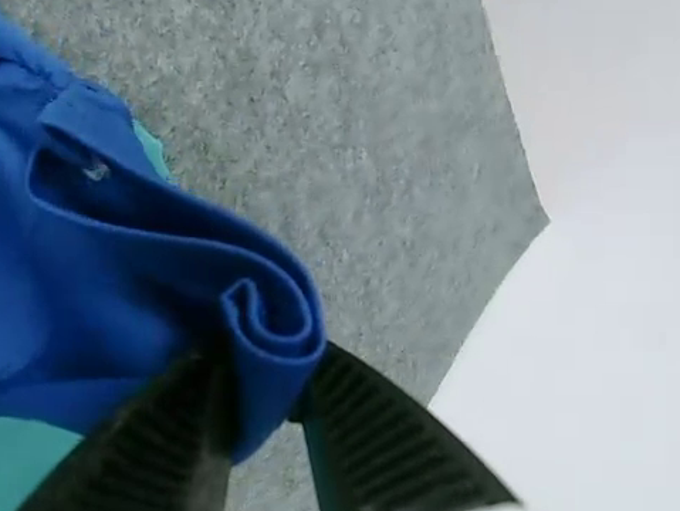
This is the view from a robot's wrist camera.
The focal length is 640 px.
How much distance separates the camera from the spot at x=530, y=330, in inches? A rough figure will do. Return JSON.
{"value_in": 21}
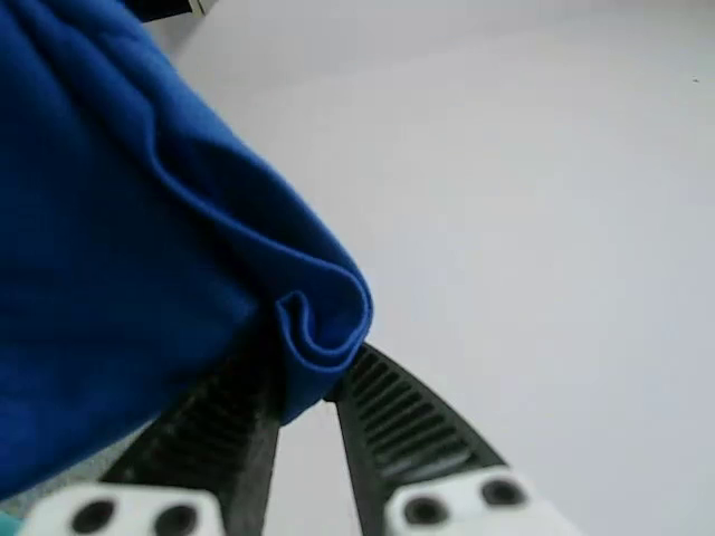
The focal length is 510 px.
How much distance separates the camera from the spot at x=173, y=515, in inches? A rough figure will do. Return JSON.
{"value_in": 3}
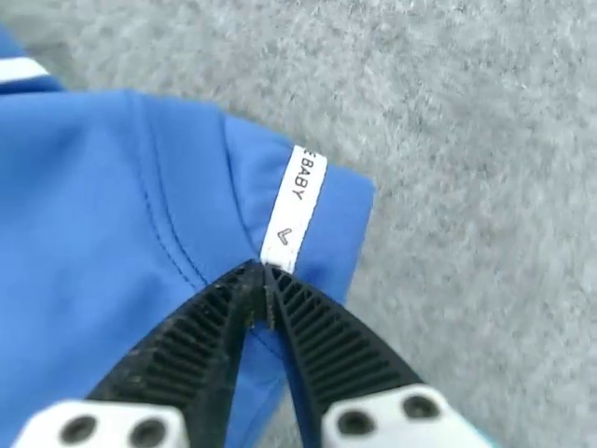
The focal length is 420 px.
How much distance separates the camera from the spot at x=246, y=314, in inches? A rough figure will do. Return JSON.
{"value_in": 5}
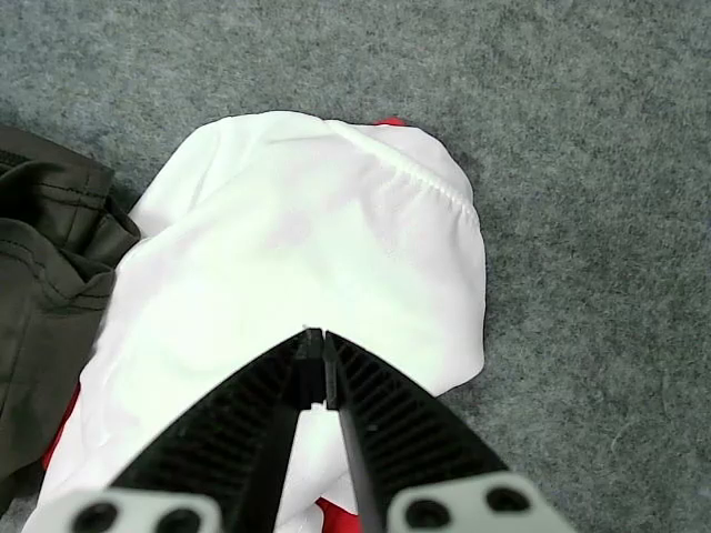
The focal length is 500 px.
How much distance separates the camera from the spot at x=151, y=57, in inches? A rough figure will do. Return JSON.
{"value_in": 10}
